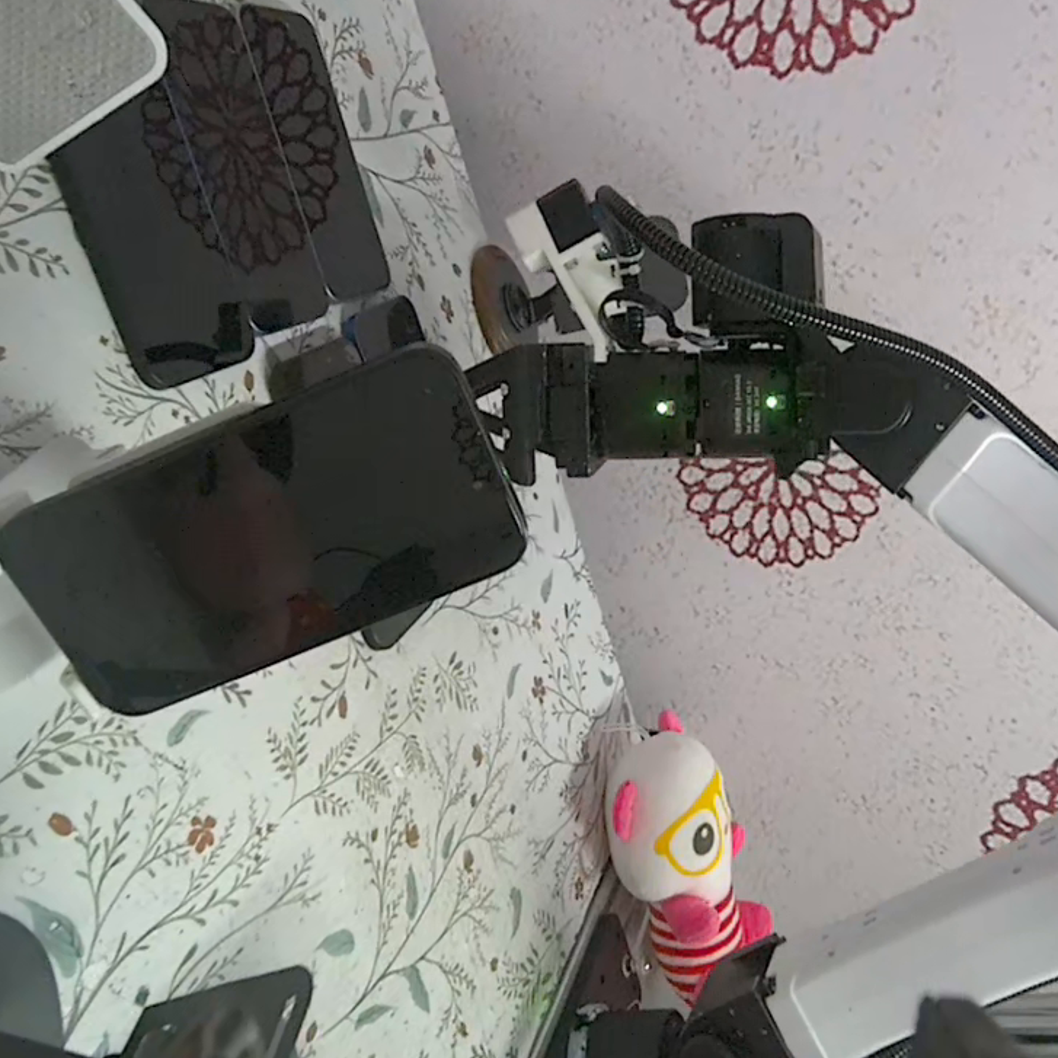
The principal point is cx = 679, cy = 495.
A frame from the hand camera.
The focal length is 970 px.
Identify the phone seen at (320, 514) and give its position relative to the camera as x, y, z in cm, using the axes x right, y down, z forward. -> [-8.3, 0.5, 29.0]
